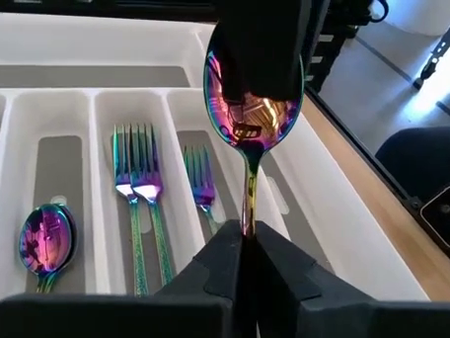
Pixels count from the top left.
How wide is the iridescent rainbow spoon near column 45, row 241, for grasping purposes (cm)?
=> 3.3 centimetres.
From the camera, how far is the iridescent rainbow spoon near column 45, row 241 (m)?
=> 0.200 metres.
